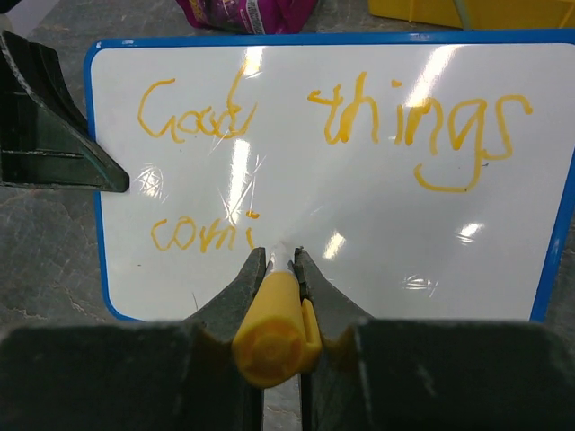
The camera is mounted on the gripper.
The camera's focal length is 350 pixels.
Which has the lower depth value, the yellow marker located at (276, 323) or the whiteboard located at (359, 206)?

the yellow marker

how far away is the surface at (320, 75) from the camera in this shot
[cm]

18.8 cm

Which one's further back, the surface at (479, 94) or the surface at (466, 312)?

the surface at (466, 312)

In this image, is the surface at (56, 165) over 11 cm away from the camera?

yes

How far is the surface at (422, 229) from me, looking through this camera (cm)?

18.8 cm

Along the viewing direction, how far away is the surface at (377, 68) (cm)?

17.7 cm

How far from the whiteboard located at (359, 206) is the yellow marker located at (276, 323) (cm)?

13.9 cm

is the surface at (340, 134) closer than 30 cm to the camera

yes

